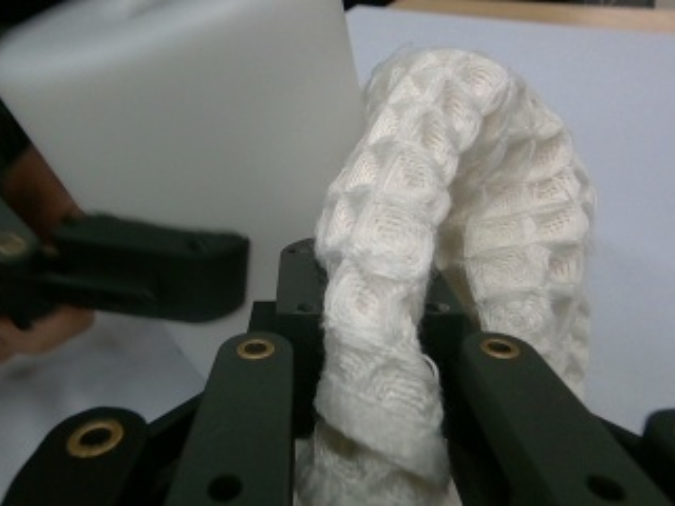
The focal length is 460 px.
Q1. distance from camera to the spot at pixel (7, 344)?
A1. 16.3 centimetres

Q2. distance from camera to the spot at pixel (500, 412)?
A2. 6.0 centimetres

Q3. distance from camera to the spot at pixel (49, 361)?
A3. 22.2 centimetres

Q4. distance from camera to the spot at pixel (560, 24)?
A4. 41.1 centimetres

